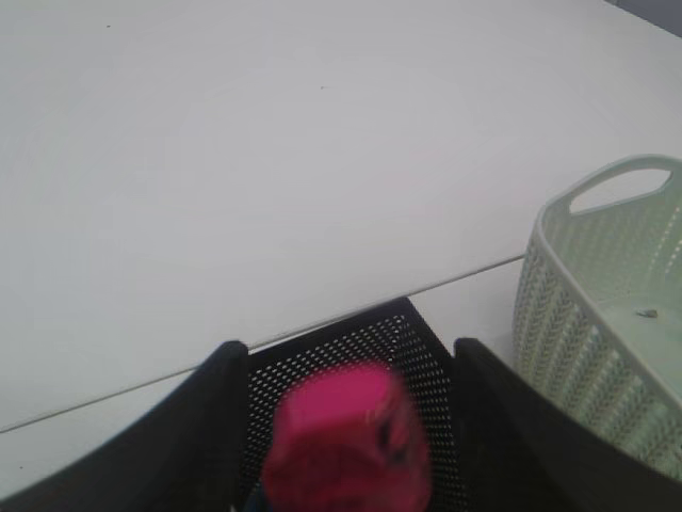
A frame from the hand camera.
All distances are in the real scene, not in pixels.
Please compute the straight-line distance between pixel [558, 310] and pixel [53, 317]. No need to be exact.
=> I get 256 millimetres.
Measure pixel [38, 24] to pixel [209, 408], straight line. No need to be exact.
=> Roughly 612 millimetres in a straight line.
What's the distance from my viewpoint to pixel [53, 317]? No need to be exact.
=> Roughly 288 millimetres.
